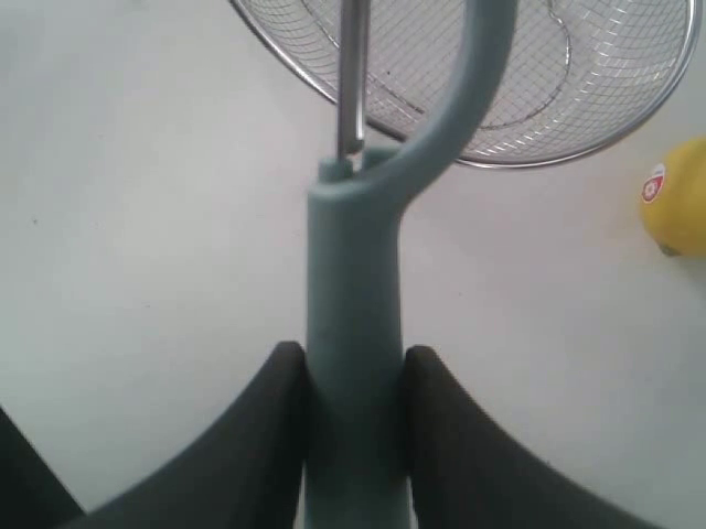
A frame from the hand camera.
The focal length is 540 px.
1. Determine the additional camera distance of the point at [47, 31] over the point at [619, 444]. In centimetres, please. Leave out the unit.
8.6
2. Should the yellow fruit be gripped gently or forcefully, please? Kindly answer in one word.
Gently
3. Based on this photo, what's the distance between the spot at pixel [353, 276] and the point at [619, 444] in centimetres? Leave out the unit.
26.7
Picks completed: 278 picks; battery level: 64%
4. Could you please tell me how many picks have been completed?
278 picks
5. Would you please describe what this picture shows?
A dark two-fingered gripper holds a grey-green handled utensil above a pale surface, with a metal mesh strainer and part of a yellow fruit with a sticker nearby.
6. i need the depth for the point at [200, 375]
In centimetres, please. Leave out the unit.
32.0
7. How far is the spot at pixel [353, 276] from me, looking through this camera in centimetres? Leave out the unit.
9.4
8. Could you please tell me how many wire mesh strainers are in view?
There is one wire mesh strainer.
